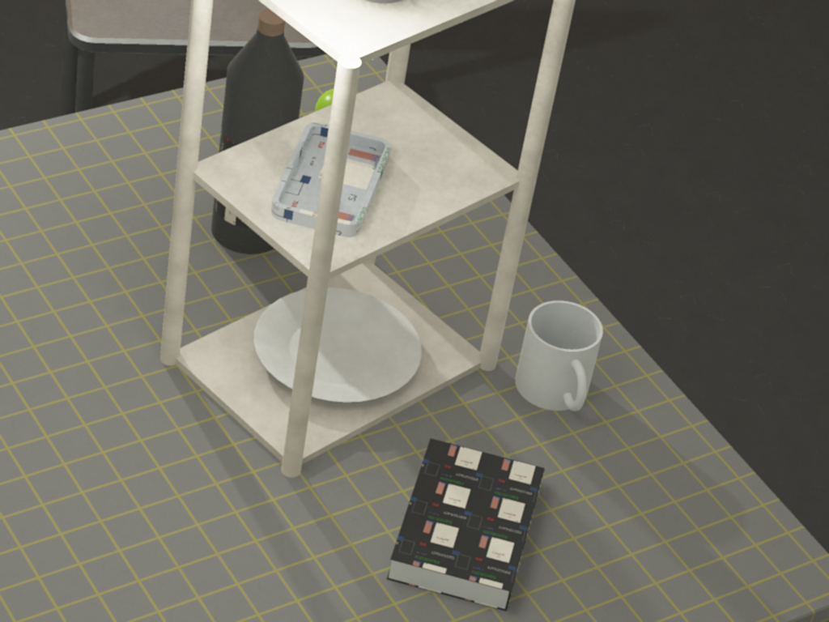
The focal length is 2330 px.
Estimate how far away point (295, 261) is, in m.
2.353
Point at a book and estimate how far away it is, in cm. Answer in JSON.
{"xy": [466, 525], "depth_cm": 244.4}
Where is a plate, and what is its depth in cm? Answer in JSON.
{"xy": [349, 348], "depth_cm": 265.1}
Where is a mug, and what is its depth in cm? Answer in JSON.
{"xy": [559, 355], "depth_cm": 258.6}
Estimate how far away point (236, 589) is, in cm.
237.6
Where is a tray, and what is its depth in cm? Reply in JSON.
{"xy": [308, 176], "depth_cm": 244.7}
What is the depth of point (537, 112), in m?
2.433
